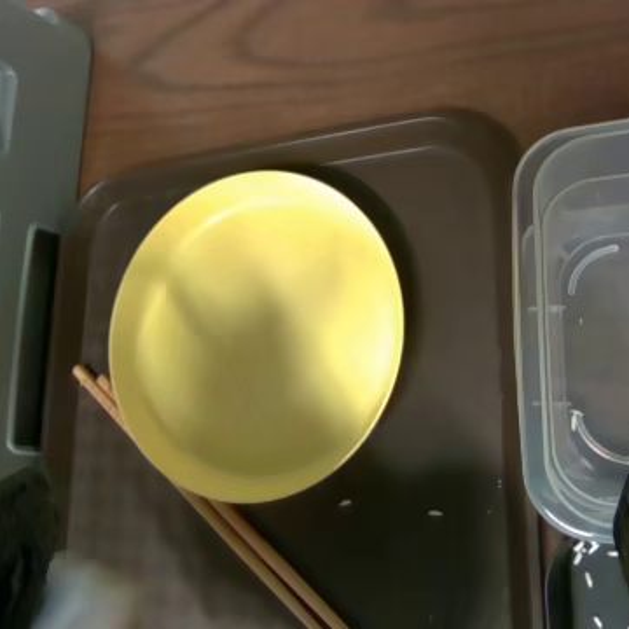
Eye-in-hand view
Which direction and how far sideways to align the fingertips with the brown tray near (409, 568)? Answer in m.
right 0.039 m
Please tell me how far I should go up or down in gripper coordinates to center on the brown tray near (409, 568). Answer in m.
down 0.161 m
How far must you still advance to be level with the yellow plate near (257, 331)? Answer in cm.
approximately 22.6 cm
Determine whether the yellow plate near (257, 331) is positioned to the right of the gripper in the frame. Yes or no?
no
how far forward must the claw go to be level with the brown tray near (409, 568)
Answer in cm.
approximately 13.0 cm
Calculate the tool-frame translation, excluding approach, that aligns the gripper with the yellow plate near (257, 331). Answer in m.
left 0.043 m, down 0.077 m
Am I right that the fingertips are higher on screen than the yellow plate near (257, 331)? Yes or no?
no
